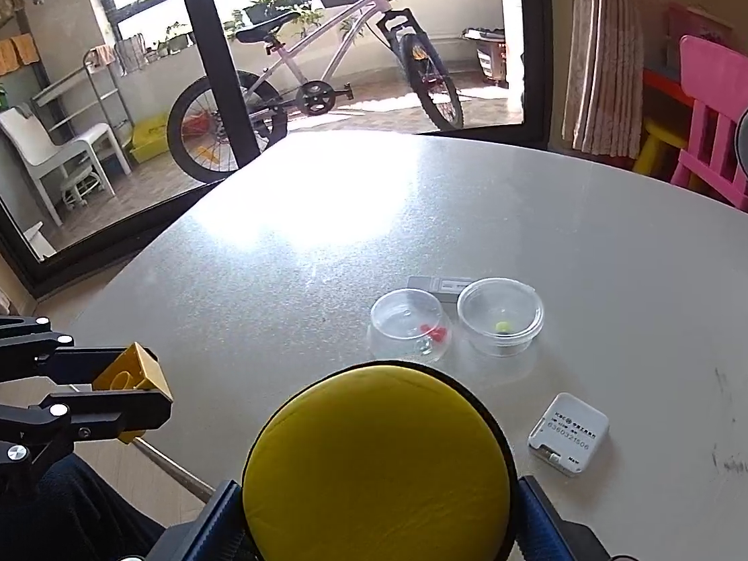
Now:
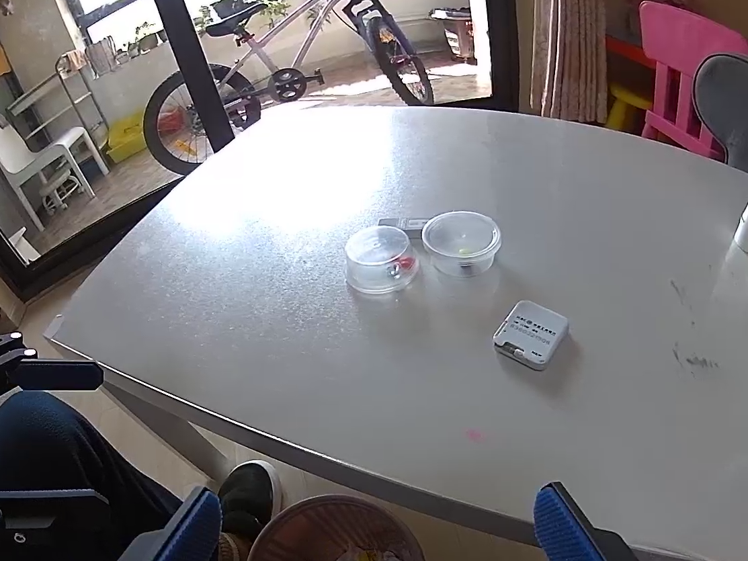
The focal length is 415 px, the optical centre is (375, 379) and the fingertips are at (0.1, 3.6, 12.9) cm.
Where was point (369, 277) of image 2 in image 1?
[397, 353]
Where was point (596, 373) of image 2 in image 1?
[633, 481]
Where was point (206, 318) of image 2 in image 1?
[215, 369]
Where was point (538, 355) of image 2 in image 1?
[575, 462]
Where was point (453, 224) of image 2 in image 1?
[491, 293]
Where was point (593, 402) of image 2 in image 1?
[626, 515]
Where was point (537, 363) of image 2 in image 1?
[573, 471]
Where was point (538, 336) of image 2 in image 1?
[576, 438]
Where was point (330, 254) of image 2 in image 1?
[352, 313]
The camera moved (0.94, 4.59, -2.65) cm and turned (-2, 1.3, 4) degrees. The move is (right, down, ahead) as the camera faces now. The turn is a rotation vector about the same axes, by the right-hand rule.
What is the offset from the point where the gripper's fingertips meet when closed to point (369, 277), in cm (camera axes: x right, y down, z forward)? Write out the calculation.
Same point in image 1: (397, 353)
Lens distortion: small
Corrected for the turn = (397, 353) rotated by (2, -1.3, -4) degrees = (385, 337)
Shift in y = 337 - 277 = 60 px
Pixels from centre = 337 - 379 = -42 px
Depth = (focal length * move down - pixels from centre * move ahead) / shift = (415 * 4.59 - (-42) * (-2.65)) / 60 = (1904.85 - 111.3) / 60 = 1793.55 / 60 = 29.9 cm
Right of the camera ~ -0.4 cm
Down from the camera ~ -7.5 cm
Offset = (right, down, depth) - fingertips = (-0.4, -7.5, 29.9) - (0.1, 3.6, 12.9) = (-0.5, -11.1, 17.0) cm
Between the fingers? no
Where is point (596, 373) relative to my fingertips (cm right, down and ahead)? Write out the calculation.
Same point in image 1: (633, 481)
Lens distortion: too large to triangulate
Depth by eye ~ 23.6 cm
Right of the camera ~ 14.0 cm
Down from the camera ~ -0.4 cm
Offset = (right, down, depth) - fingertips = (14.0, -0.4, 23.6) - (0.1, 3.6, 12.9) = (13.9, -4.0, 10.7) cm
Between the fingers? no
